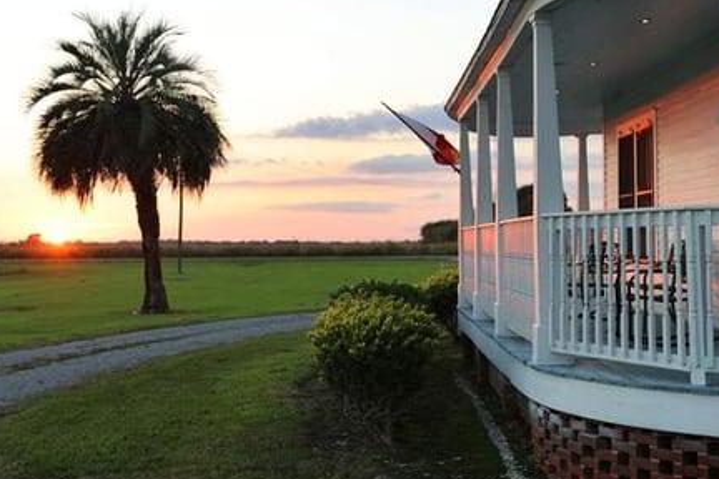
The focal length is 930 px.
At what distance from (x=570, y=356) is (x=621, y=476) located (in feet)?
3.68

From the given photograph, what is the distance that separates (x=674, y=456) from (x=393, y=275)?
115ft

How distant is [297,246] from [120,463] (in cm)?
6532

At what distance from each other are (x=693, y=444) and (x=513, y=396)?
3116 mm

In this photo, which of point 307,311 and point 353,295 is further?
point 307,311

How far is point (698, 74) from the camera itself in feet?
30.9

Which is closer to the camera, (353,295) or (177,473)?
(177,473)

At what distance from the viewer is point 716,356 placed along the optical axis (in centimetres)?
582

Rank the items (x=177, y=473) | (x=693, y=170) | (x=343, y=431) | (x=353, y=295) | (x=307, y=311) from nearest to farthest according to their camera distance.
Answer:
1. (x=177, y=473)
2. (x=343, y=431)
3. (x=693, y=170)
4. (x=353, y=295)
5. (x=307, y=311)

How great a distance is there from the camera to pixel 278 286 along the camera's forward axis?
1406 inches

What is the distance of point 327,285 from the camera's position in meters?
36.5

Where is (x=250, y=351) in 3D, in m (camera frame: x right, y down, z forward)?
(-1.63, 1.68, 13.96)

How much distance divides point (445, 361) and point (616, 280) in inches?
285

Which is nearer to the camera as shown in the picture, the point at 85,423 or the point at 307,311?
the point at 85,423

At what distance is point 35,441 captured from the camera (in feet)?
26.0

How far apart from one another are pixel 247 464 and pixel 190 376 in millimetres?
4518

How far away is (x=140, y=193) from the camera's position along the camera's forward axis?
81.6ft

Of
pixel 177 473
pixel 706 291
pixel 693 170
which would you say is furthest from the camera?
pixel 693 170

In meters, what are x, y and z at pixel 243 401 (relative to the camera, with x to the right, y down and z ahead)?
(-1.15, 1.61, 9.26)

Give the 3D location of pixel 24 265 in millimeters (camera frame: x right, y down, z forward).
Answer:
(-22587, 1738, 62809)

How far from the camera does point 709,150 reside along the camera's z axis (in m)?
9.22

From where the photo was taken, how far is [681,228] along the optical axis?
5789 millimetres

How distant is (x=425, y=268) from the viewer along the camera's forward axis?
46105 millimetres
